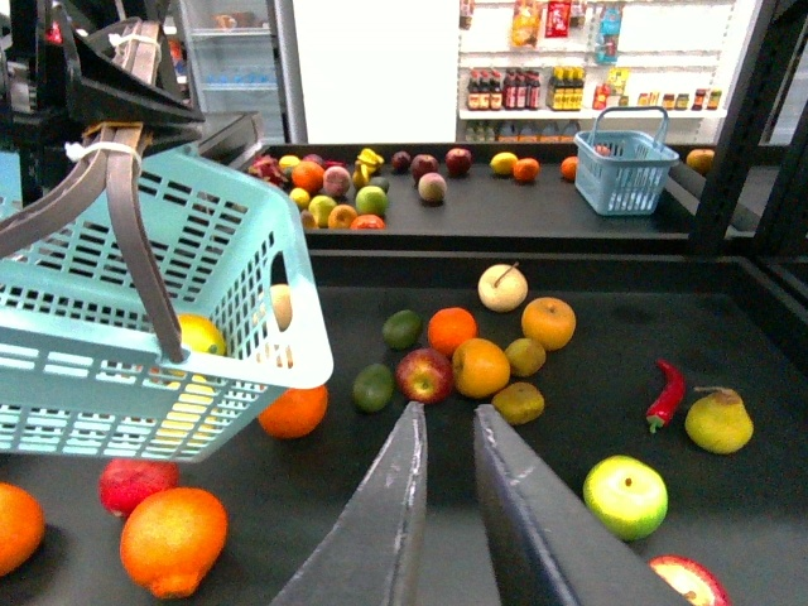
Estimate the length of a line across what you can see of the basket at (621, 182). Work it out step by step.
True size ≈ 25.4 cm
Opposite edges: (579, 162), (677, 160)
Apparent size = √((677 − 579)² + (162 − 160)²) = 98 px
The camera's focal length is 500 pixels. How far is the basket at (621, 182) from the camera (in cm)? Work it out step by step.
Distance from the camera = focal length × true size ÷ apparent size = 500 × 25.4 ÷ 98 = 129.6 cm
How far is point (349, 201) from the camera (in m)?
1.477
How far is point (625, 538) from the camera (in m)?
0.513
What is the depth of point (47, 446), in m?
0.406
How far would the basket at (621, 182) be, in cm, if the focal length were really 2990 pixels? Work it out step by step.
Distance from the camera = focal length × true size ÷ apparent size = 2990 × 25.4 ÷ 98 = 775.0 cm
